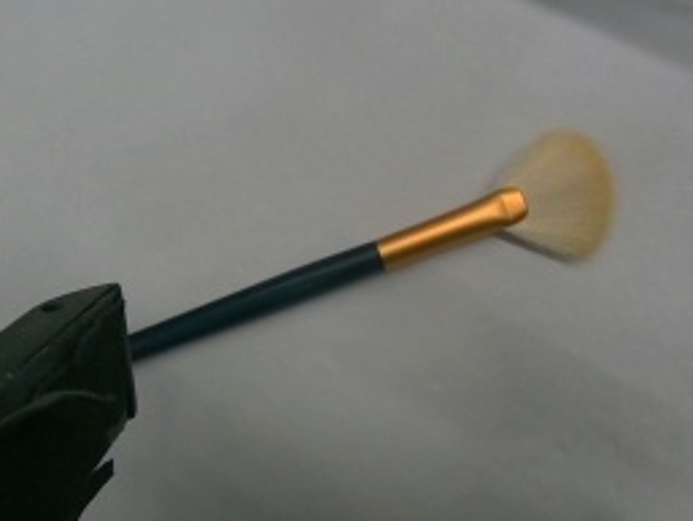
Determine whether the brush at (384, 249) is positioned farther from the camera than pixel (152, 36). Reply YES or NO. NO
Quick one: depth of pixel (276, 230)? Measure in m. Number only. 0.148
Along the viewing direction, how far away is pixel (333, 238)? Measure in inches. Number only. 5.7
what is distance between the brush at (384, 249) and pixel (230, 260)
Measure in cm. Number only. 3.9
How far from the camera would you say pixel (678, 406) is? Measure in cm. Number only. 12.8
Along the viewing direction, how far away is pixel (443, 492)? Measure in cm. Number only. 12.9
